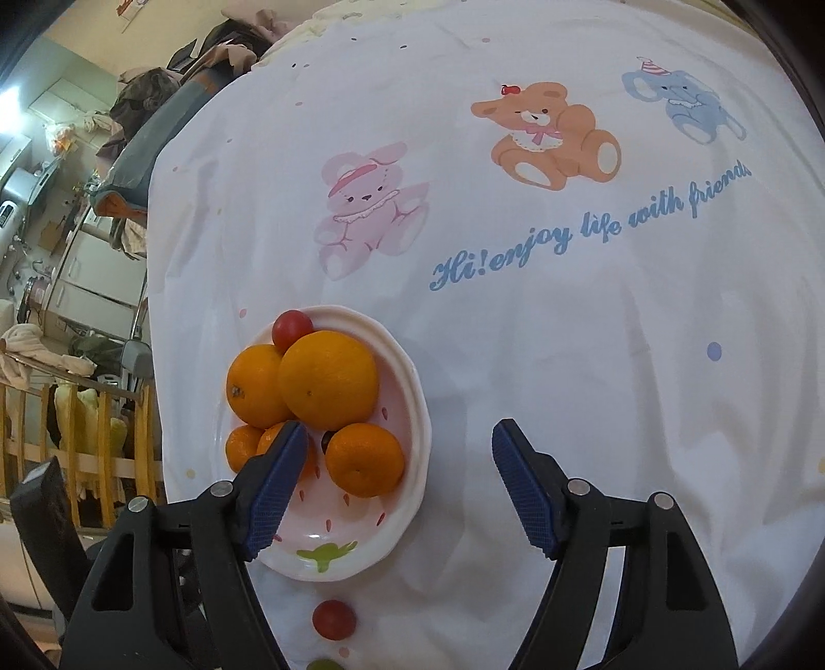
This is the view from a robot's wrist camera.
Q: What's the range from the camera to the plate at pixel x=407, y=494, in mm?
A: Its depth is about 159 mm.
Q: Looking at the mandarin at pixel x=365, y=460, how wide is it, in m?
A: Something like 0.045 m.
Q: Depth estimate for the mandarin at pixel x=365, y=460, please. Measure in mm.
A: I'd say 160 mm.
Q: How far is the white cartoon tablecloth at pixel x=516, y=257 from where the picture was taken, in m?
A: About 0.178 m from the camera.
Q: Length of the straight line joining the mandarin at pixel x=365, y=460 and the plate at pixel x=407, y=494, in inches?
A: Roughly 1.2 in in a straight line.
